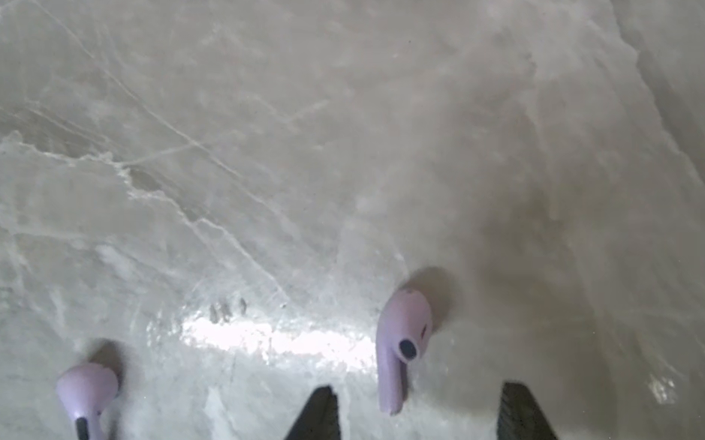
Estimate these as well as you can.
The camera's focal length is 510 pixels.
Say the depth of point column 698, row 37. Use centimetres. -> About 11.0 centimetres from the camera.
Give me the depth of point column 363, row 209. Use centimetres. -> I'd say 14.2 centimetres.
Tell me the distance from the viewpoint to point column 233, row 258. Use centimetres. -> Maybe 15.6 centimetres.
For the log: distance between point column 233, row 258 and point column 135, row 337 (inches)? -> approx 1.6 inches
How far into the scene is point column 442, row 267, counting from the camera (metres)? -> Around 0.138 metres.
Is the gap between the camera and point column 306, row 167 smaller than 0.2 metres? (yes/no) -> Yes
